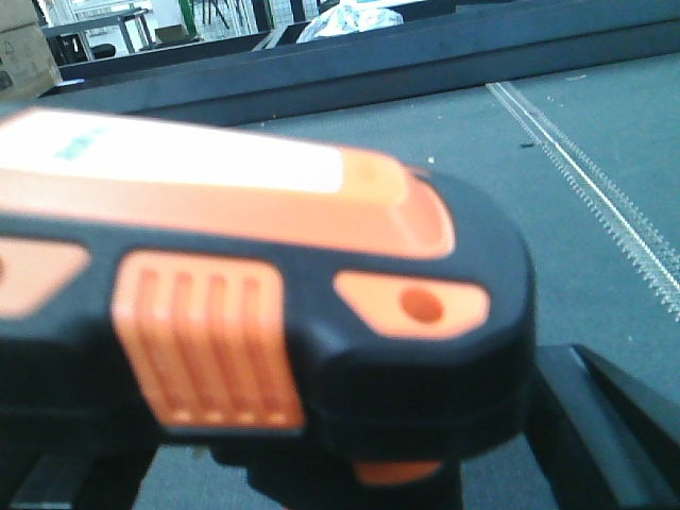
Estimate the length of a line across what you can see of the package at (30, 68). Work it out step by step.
Physical size ≈ 13.2 cm
Edges: (30, 26), (30, 98)
Apparent size = 98 − 26 = 72 px
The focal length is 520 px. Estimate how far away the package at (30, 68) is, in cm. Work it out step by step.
Depth = focal length × physical size / apparent size = 520 × 13.2 / 72 = 95.3 cm
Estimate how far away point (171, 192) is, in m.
0.076
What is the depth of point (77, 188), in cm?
7.2
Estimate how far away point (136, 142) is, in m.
0.086
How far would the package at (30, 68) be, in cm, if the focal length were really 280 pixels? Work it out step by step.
Depth = focal length × physical size / apparent size = 280 × 13.2 / 72 = 51.3 cm
